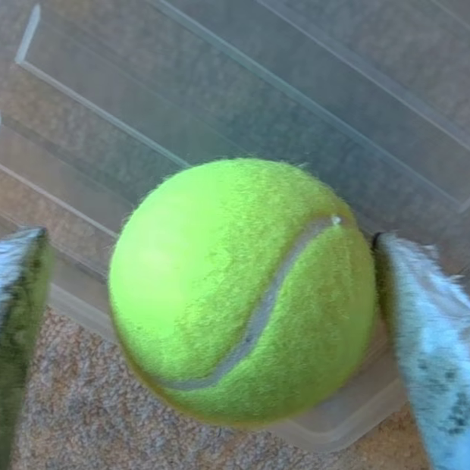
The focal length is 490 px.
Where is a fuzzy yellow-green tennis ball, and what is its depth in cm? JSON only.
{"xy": [243, 290], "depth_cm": 9.5}
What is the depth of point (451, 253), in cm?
14.0
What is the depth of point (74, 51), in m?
0.133
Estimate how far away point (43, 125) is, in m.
0.146
